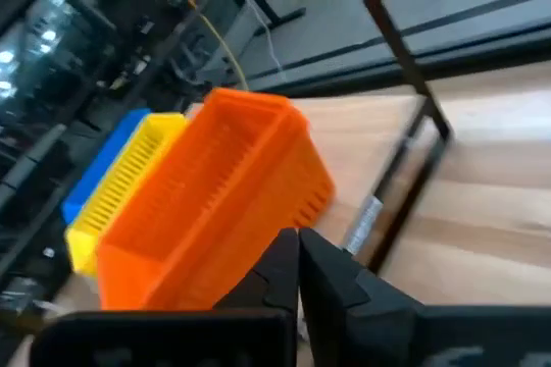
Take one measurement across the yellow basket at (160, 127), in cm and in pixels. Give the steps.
Actual size ≈ 17.9 cm
Opposite edges: (72, 265), (164, 114)
Size in the image = √((164 - 72)² + (265 - 114)²) = 177 px
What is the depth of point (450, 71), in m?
0.258
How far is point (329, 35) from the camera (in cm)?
239.2
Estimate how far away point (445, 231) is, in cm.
20.3
